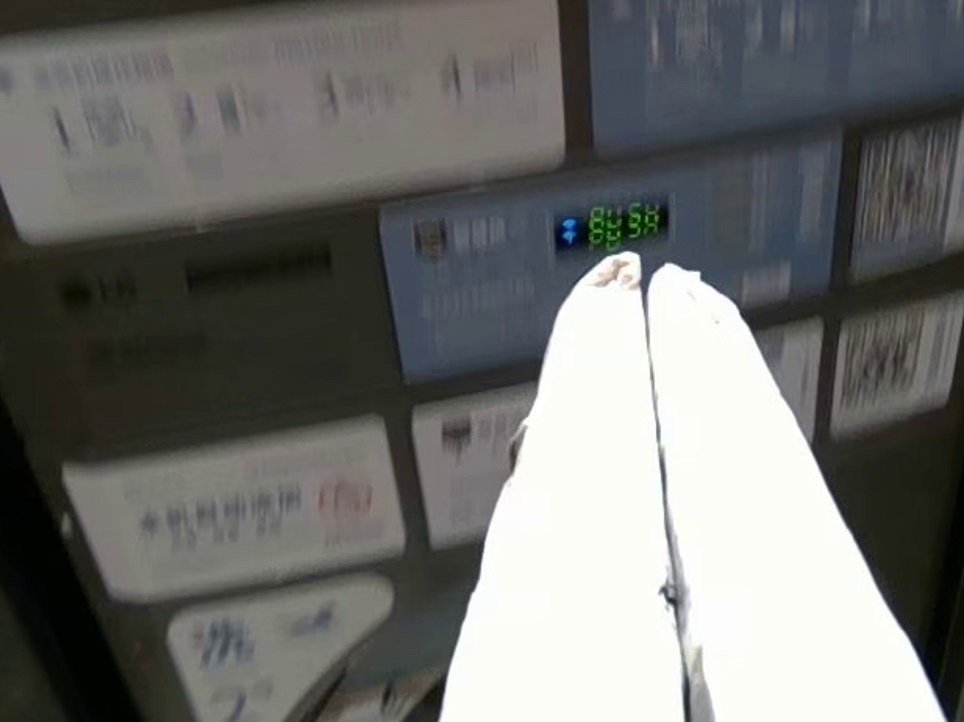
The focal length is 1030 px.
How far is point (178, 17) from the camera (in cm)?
47.3
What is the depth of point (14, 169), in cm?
49.1
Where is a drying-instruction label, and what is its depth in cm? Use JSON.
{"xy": [205, 117], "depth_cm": 49.9}
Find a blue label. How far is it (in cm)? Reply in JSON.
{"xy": [753, 39], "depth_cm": 55.7}
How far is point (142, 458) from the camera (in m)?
0.60
